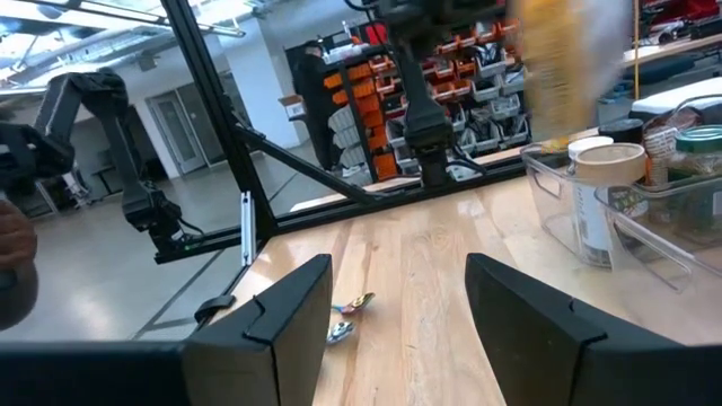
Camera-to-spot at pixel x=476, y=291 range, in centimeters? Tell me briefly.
The spot at pixel x=476, y=291 sits about 9.7cm away.
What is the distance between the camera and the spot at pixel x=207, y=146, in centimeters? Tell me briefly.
498.1cm, roughly.
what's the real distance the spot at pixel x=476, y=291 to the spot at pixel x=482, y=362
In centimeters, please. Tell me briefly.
That's roughly 25.5cm.
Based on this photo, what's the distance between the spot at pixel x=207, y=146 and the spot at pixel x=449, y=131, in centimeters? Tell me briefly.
493.6cm
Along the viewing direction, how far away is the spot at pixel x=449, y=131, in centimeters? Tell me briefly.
66.2cm.
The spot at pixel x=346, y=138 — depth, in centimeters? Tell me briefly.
Roughly 273.5cm from the viewpoint.
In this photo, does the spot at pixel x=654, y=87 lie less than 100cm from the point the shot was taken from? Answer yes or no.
no
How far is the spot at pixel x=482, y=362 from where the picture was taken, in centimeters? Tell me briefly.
Roughly 31.3cm.
